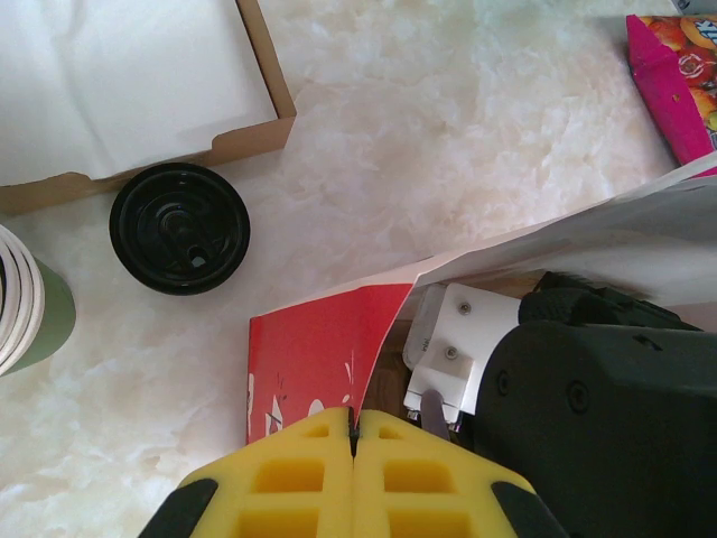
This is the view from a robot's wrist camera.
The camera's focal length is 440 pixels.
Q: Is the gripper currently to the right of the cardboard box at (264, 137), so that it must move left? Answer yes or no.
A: yes
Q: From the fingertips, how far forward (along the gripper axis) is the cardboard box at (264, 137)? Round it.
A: 11 in
